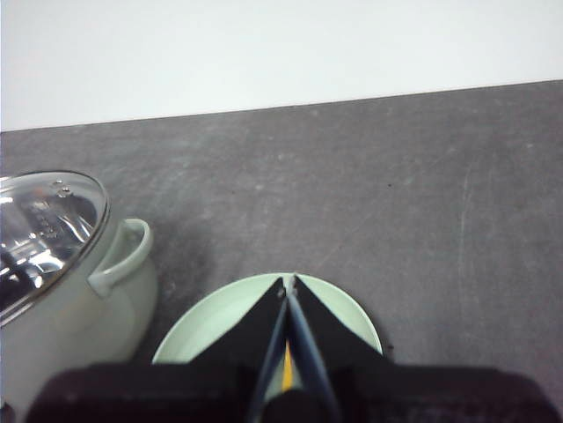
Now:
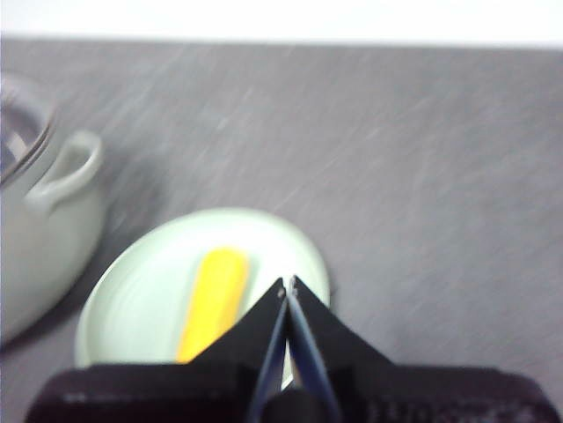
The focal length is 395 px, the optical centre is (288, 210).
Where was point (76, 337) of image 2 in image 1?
hidden
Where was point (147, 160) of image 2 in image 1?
[191, 230]
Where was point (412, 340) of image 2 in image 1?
hidden
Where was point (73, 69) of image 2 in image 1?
[119, 151]
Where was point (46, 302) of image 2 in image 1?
hidden
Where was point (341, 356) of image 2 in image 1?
on the gripper
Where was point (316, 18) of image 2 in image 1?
[338, 79]
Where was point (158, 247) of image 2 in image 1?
[209, 315]
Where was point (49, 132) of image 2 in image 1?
[105, 216]
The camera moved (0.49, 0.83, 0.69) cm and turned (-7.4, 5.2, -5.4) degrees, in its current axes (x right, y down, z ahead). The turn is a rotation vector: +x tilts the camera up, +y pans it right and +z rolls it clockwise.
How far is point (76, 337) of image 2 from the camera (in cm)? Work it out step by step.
In image 1: hidden, so can't triangulate
Estimated depth ≈ 34.3 cm
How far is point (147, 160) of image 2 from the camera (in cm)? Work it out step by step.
In image 1: (191, 230)
Lens distortion: small
Without the rotation = (191, 230) rotated by (7.4, -5.2, 5.4) degrees = (153, 168)
Shift in y = 168 − 160 = 8 px, too small to triangulate
Estimated depth ≈ 51.5 cm
